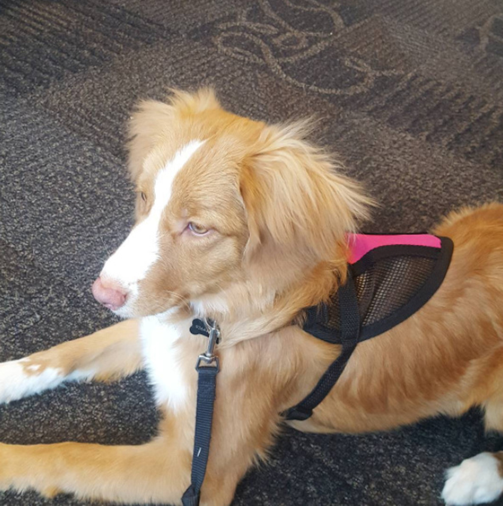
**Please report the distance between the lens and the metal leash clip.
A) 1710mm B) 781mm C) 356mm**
B

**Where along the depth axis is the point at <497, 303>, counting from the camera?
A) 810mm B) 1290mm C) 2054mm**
A

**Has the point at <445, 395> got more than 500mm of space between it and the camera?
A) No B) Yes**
B

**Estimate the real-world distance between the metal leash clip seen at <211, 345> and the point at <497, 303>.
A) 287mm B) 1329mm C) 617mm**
A

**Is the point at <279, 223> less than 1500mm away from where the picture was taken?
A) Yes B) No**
A

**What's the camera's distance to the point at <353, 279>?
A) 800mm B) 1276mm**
A

